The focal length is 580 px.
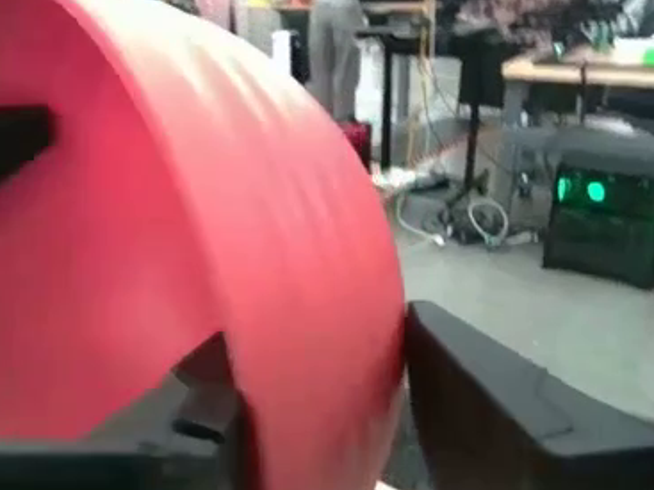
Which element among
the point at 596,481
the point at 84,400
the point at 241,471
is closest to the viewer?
the point at 596,481

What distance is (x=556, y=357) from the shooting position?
2.147m

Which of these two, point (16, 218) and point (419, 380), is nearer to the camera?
point (419, 380)

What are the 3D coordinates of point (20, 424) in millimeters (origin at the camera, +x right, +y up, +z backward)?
(-99, -58, -179)

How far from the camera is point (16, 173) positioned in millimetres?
187

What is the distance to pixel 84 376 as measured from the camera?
0.598ft

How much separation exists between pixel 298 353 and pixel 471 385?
2.3cm

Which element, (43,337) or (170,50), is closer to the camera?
(170,50)

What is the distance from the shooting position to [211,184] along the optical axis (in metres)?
0.073

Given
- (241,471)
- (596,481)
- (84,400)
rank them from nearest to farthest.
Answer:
1. (596,481)
2. (241,471)
3. (84,400)

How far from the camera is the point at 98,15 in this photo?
0.265ft

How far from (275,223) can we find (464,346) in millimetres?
32

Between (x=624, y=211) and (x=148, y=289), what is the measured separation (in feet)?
8.558

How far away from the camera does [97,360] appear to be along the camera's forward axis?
18.3cm

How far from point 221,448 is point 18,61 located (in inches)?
5.68

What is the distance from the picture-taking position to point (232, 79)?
0.088m

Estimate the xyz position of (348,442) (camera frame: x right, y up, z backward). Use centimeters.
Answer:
(0.3, -2.9, -8.6)

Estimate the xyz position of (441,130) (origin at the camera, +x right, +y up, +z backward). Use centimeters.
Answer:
(67.5, 68.3, -346.4)

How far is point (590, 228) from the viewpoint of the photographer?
8.360 ft

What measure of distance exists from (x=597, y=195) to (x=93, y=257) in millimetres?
2612

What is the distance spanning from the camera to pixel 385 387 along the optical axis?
0.095 meters

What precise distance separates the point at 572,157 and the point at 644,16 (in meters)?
1.210

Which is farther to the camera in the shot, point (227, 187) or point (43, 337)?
point (43, 337)
